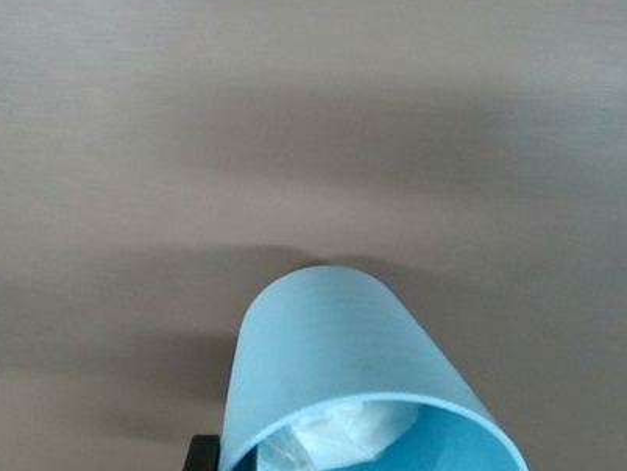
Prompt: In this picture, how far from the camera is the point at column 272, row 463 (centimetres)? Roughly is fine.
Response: 18

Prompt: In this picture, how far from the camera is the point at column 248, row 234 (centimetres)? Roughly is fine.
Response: 22

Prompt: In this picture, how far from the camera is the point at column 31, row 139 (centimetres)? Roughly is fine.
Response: 20

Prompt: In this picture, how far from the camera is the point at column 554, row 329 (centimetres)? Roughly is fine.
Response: 24

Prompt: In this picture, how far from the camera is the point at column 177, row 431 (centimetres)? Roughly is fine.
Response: 23

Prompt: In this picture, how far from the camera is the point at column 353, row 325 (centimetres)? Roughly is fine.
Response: 16

